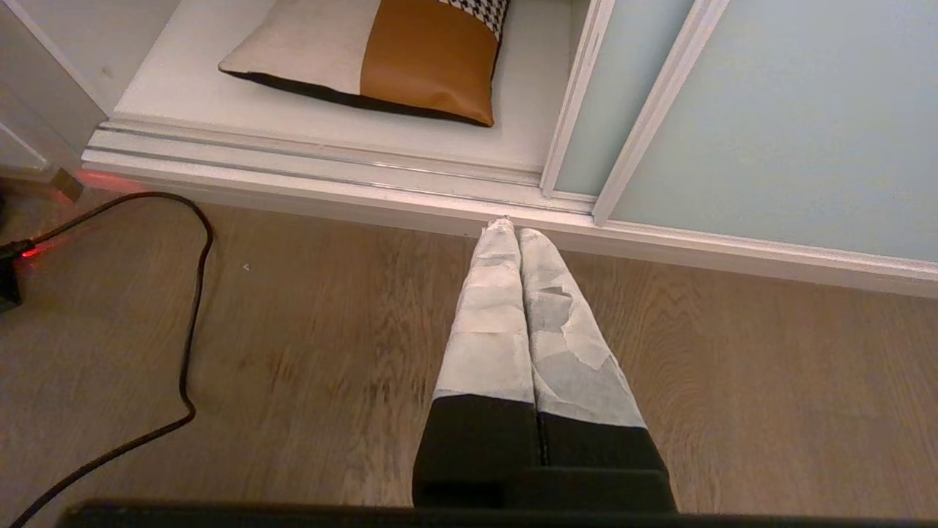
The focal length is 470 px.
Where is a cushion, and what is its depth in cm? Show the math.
Position in the image: (396, 56)
Edge pixels: (250, 34), (494, 62)
Size in the image = √((494 − 250)² + (62 − 34)²) = 246 px
Physical size ≈ 38.8 cm
Distance = focal length × physical size / size in the image = 470 × 38.8 / 246 = 74.1 cm
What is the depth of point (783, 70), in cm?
47.3
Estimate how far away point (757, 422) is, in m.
0.72
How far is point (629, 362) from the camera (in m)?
0.74
